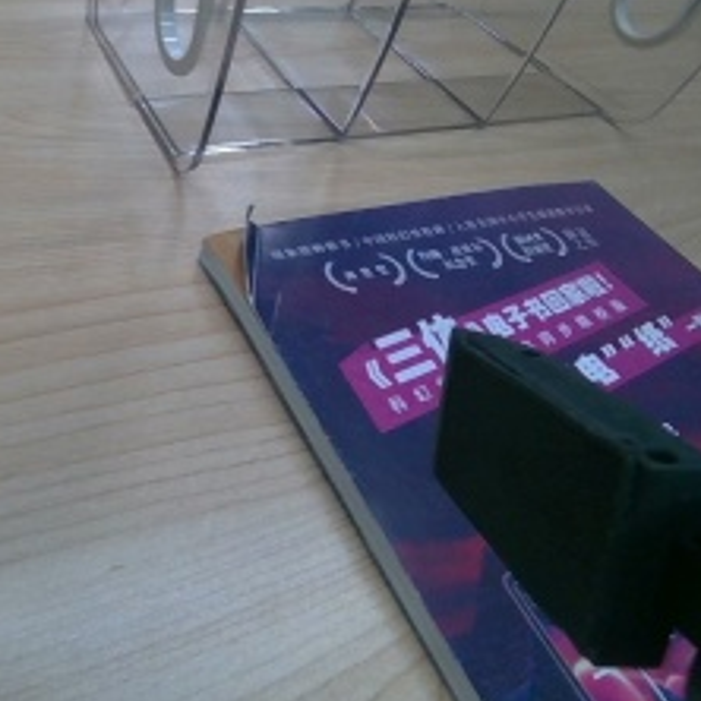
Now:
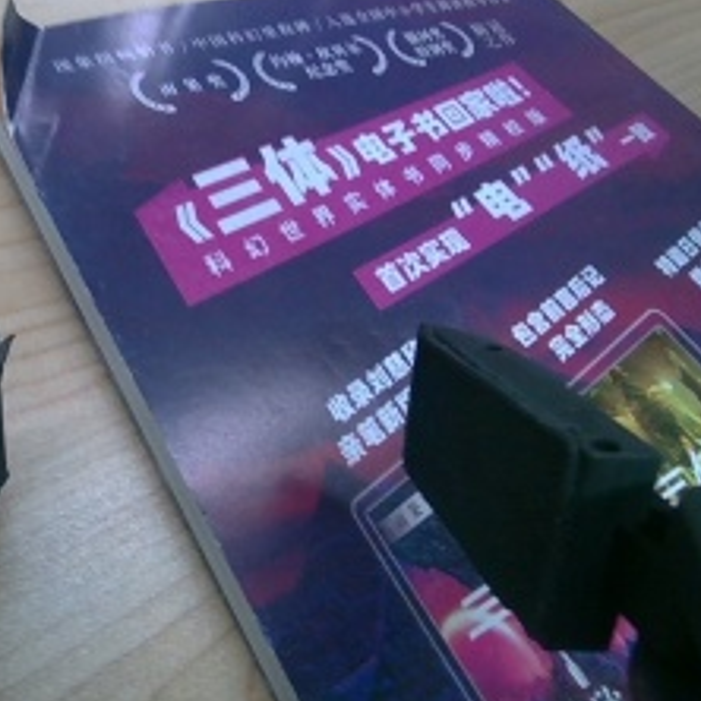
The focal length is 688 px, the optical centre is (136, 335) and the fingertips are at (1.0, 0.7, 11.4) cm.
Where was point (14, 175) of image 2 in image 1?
[247, 329]
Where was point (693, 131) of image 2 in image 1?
out of view
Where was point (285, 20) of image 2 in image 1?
[427, 225]
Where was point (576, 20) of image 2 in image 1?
[644, 227]
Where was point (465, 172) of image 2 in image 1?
[567, 346]
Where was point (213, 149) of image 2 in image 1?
[385, 321]
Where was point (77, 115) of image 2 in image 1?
[291, 292]
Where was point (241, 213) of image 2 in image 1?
[409, 368]
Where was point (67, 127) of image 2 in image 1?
[286, 301]
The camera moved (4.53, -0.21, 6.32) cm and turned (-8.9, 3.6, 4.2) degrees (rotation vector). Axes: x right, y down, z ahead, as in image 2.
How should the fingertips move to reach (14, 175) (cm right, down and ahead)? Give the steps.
Same point in image 1: (247, 329)
Lens distortion: small
Without the rotation = (247, 329) rotated by (8.9, -3.6, -4.2) degrees = (200, 215)
Parallax in x = 200 - 14 = 186 px
Pixels from centre = 200 - 136 = 64 px
Depth = (focal length × move right - pixels from centre × move ahead) / parallax = (688 × 4.53 - 64 × 6.32) / 186 = (3116.64 - 404.48) / 186 = 2712.16 / 186 = 14.6 cm
Right of the camera = (x - centre x) × depth / focal length = (14 - 136) × 14.6 / 688 = -2.6 cm
Down from the camera = (y - centre y) × depth / focal length = (175 - 335) × 14.6 / 688 = -3.4 cm
Offset = (right, down, depth) - fingertips = (-2.6, -3.4, 14.6) - (1.0, 0.7, 11.4) = (-3.6, -4.1, 3.2) cm
Between the fingers? no
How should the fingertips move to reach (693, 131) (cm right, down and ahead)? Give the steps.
Same point in image 1: out of view, so can't triangulate
Depth by eye ≈ 18.5 cm
Right of the camera ≈ 15.2 cm
Down from the camera ≈ -5.6 cm
Offset = (right, down, depth) - fingertips = (15.2, -5.6, 18.5) - (1.0, 0.7, 11.4) = (14.2, -6.3, 7.1) cm
Between the fingers? no
